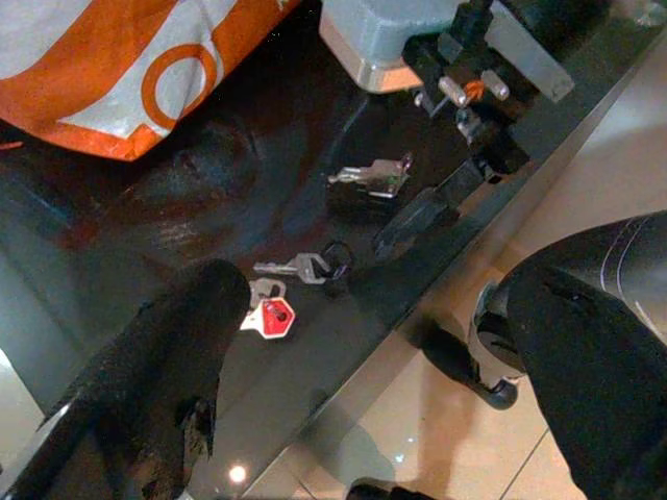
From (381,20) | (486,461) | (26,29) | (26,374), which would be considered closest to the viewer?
(381,20)

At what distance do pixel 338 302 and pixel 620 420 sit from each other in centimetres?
18.0

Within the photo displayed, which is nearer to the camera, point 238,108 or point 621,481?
point 621,481

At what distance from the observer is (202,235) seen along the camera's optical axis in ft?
0.854

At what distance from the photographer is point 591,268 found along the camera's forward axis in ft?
0.976

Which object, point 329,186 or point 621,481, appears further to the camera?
point 329,186

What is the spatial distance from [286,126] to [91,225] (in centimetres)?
14.1

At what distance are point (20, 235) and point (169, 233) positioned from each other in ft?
0.316

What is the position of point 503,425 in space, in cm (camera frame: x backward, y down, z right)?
(-69.6, 28.6, 28.0)

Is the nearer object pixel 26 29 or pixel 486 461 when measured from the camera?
pixel 26 29

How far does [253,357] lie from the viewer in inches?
8.98

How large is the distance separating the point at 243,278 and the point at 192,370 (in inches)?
1.26

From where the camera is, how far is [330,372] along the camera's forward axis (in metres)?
0.228

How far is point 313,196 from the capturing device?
0.264 meters

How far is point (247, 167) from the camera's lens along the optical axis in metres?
0.278

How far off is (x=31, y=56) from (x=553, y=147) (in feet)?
0.996

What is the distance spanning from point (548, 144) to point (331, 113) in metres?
0.144

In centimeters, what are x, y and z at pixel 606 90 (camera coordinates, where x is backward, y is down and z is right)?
(-28.5, -11.2, 18.5)

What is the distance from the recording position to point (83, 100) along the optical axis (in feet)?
0.810

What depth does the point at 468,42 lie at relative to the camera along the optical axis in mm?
127

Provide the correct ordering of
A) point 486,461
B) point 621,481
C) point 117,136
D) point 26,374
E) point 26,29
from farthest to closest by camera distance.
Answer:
point 486,461 → point 117,136 → point 26,374 → point 26,29 → point 621,481

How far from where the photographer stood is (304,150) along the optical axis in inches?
10.96

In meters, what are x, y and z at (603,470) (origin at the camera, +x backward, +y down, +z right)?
(-0.067, 0.035, 0.043)
